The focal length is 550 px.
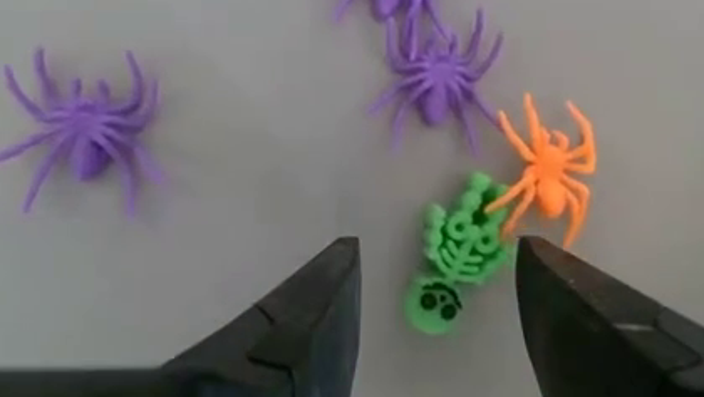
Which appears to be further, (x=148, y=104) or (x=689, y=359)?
(x=148, y=104)

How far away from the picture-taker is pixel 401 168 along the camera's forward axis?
0.115 m

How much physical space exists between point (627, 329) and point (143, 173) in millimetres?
90

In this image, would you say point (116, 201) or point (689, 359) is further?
point (116, 201)

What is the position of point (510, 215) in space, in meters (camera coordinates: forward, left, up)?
(0.117, -0.034, -0.004)

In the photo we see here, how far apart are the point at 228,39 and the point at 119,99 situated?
0.080 feet

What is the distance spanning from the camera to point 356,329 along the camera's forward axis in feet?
0.311

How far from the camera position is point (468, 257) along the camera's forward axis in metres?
0.115

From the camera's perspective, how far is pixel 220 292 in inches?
4.42

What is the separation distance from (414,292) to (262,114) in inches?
1.90

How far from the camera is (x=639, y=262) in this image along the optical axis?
11.8 centimetres

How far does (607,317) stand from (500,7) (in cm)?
7.2

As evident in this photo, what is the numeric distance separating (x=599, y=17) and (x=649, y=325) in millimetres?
77

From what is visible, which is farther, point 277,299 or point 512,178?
point 512,178

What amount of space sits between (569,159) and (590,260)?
23mm

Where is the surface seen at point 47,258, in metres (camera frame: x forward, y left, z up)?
(0.110, 0.059, -0.012)

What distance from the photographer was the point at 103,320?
111mm

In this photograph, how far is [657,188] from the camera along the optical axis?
0.388 feet

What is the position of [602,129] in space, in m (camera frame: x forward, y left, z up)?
(0.117, -0.055, 0.015)

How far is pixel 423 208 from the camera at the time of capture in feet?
0.378

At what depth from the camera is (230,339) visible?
0.067 meters
